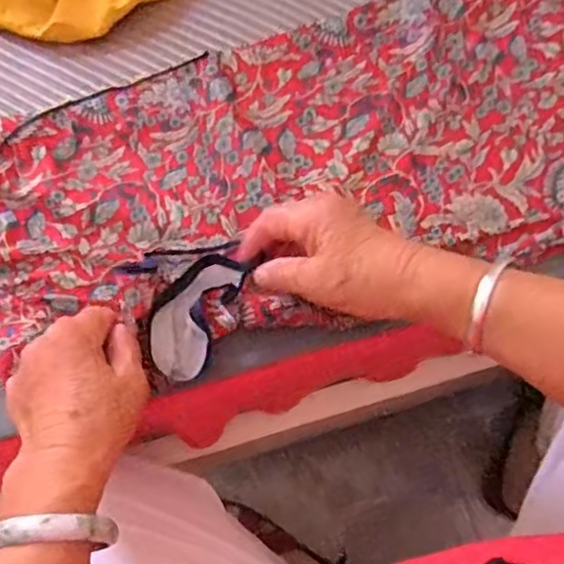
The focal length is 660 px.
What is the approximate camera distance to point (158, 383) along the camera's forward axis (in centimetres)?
44.6

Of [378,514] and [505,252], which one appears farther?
[378,514]

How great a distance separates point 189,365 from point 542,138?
0.328 m

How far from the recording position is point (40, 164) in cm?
50.5

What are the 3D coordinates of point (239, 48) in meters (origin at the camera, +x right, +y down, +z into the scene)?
(-0.036, -0.179, 0.556)

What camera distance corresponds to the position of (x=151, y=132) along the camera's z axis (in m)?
0.527

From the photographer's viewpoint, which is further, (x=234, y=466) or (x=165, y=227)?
(x=234, y=466)

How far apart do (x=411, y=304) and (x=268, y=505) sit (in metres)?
0.557

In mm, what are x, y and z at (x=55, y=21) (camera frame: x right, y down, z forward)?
(-181, -200, 546)

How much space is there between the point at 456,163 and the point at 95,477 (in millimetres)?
360

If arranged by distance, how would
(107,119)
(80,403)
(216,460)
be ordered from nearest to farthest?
(80,403)
(107,119)
(216,460)

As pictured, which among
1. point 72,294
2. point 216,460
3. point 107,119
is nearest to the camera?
point 72,294

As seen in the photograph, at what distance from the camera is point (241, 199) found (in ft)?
1.690

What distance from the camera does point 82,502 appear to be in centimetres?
33.8

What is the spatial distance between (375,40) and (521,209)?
0.178 metres

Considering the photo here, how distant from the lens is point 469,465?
0.848 metres

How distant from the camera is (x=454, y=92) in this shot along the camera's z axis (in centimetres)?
55.9

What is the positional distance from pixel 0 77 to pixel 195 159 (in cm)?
17.7

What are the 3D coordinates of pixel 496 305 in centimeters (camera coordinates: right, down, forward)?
(11.7, 1.6, 37.8)

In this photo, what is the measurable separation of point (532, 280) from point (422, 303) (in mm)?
59

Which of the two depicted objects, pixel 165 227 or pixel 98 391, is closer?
pixel 98 391

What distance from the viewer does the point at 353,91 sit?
0.553 m

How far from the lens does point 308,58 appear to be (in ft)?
1.845
